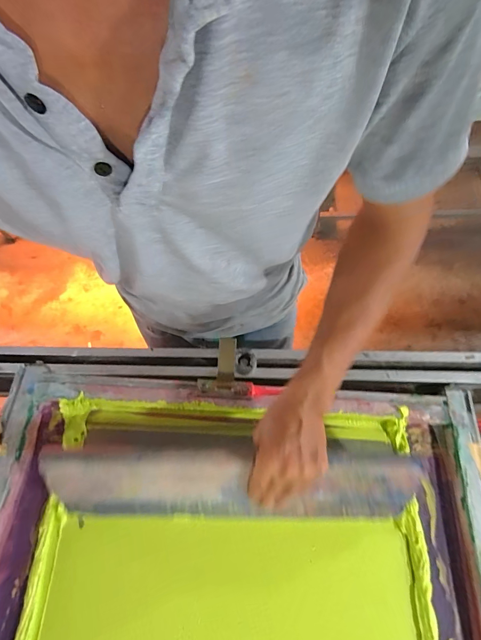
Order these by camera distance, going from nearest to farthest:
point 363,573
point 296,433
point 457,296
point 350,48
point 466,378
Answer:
1. point 350,48
2. point 296,433
3. point 363,573
4. point 466,378
5. point 457,296

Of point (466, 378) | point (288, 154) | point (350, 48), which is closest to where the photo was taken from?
point (350, 48)

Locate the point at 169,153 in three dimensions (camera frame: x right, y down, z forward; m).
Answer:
(-0.046, -0.108, 0.227)

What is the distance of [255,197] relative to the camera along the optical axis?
27.0 cm

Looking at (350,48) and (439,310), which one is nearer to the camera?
(350,48)

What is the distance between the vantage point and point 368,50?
0.20 meters

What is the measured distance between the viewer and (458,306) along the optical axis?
1.36 m

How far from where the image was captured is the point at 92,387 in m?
0.52

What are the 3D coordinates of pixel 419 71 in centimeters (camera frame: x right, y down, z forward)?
(11.2, -15.5, 21.8)

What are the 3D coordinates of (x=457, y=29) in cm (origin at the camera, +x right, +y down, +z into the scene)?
(12.5, -16.8, 20.1)

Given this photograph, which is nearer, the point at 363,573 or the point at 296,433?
the point at 296,433

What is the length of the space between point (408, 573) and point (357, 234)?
17.28 inches

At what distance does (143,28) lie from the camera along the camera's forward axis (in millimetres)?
173

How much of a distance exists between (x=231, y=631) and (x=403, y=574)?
0.758 ft

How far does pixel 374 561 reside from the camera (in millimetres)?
457

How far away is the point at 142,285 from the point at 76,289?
4.153 ft

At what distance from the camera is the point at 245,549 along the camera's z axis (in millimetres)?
474

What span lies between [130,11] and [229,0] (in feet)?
0.18

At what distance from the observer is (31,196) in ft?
0.83

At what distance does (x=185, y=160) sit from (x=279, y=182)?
0.249 feet

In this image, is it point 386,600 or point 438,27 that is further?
point 386,600

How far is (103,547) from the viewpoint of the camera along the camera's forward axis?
0.47 m

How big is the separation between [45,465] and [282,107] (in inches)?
17.32
